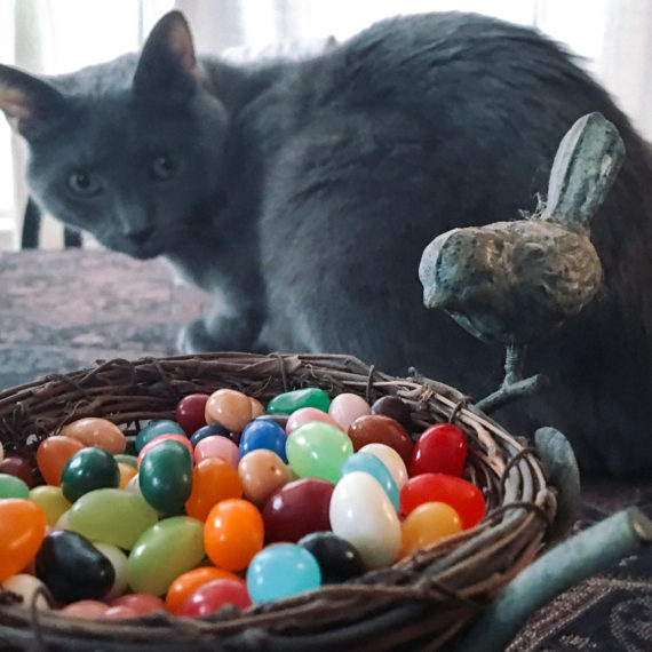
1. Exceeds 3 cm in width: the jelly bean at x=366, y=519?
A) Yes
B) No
B) No
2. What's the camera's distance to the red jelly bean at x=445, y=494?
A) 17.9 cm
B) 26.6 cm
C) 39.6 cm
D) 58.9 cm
B) 26.6 cm
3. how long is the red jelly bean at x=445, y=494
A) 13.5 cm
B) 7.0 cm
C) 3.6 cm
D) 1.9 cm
D) 1.9 cm
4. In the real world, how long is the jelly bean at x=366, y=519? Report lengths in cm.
2.0 cm.
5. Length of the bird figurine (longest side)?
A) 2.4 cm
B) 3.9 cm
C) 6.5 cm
C) 6.5 cm
